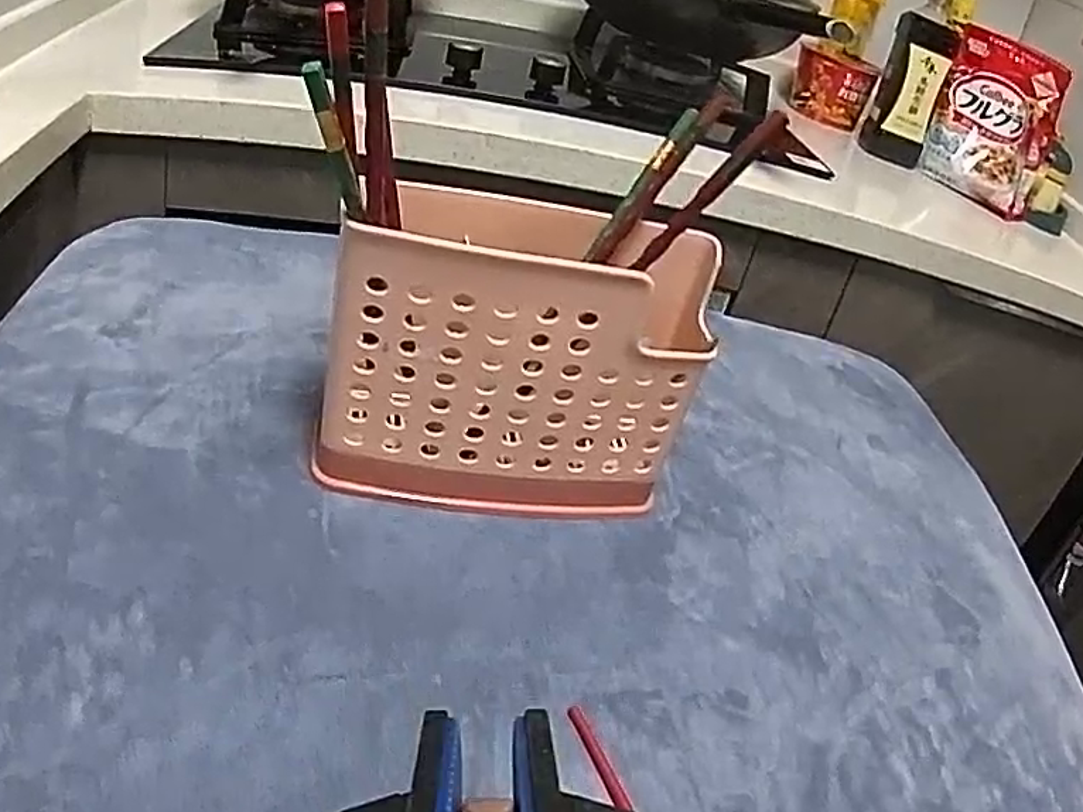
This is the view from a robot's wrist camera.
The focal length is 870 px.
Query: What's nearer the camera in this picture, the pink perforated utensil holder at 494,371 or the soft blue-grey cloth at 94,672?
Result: The soft blue-grey cloth is closer.
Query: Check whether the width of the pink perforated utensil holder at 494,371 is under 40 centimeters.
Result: yes
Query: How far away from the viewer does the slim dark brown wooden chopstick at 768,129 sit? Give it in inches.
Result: Looks like 12.8 inches.
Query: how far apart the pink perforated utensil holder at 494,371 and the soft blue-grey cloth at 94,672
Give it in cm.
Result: Roughly 22.0 centimeters in a straight line.
